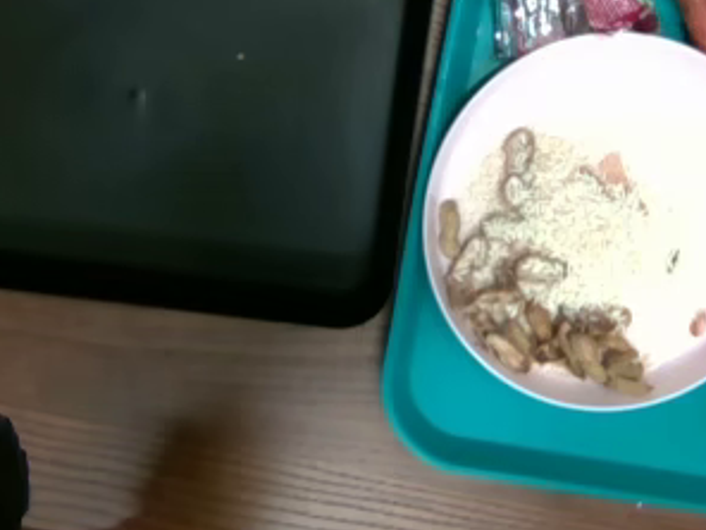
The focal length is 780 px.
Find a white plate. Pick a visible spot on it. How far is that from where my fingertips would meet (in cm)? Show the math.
Where the fingertips would meet: pixel (388, 460), depth ≈ 9.5 cm
White plate: pixel (628, 91), depth ≈ 38.2 cm
Ahead = object depth - fingertip depth = 38.2 - 9.5 = 28.7 cm
Right of the fingertips ≈ 11.6 cm
Down from the fingertips ≈ -8.0 cm
Straight-line distance = sqrt(ahead^2 + right^2 + down^2) = sqrt(28.7^2 + 11.6^2 + (-8.0)^2) = 32.0 cm
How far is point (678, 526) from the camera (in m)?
0.419
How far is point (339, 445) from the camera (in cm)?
40.2
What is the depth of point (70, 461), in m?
0.394
